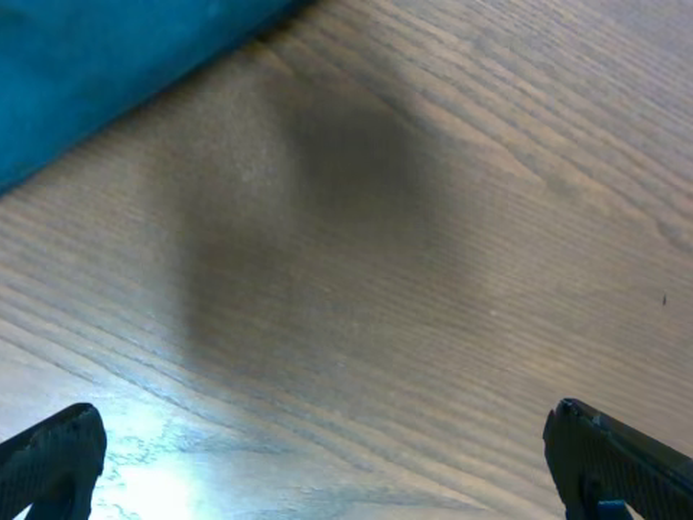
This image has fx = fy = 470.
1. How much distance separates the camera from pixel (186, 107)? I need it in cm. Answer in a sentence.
From where the picture was taken, pixel (186, 107) is about 23.3 centimeters away.
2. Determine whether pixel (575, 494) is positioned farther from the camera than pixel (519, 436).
No
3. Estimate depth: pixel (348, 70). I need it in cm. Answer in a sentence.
From the lens, pixel (348, 70) is about 25.9 centimeters away.
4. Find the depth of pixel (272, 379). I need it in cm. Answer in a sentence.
The photo places pixel (272, 379) at a depth of 22.3 centimeters.
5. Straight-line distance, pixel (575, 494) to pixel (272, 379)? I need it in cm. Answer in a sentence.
As the crow flies, pixel (575, 494) to pixel (272, 379) is 15.7 centimeters.
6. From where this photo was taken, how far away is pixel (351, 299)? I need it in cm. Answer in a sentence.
The distance from the camera to pixel (351, 299) is 23.9 centimeters.
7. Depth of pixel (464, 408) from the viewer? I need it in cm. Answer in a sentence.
The distance from the camera to pixel (464, 408) is 24.5 centimeters.
